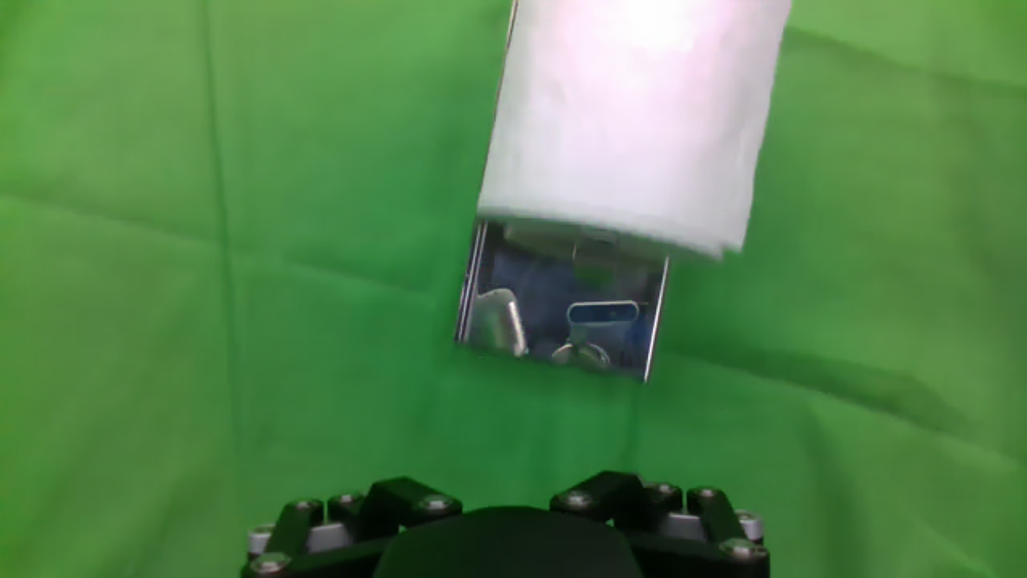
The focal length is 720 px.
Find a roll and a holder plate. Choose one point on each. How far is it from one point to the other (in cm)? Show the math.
Roll: pixel (634, 113), depth ~ 25.7 cm
Holder plate: pixel (562, 313), depth ~ 35.8 cm
Offset across the image ~ 7.8 cm
Depth offset = 35.8 - 25.7 = 10.1 cm
Straight-line distance = sqrt(offset across the image**2 + depth offset**2) = sqrt(7.8**2 + 10.1**2) = 12.8 cm
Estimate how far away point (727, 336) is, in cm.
36.3
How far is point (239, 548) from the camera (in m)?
0.36
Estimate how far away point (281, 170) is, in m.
0.36
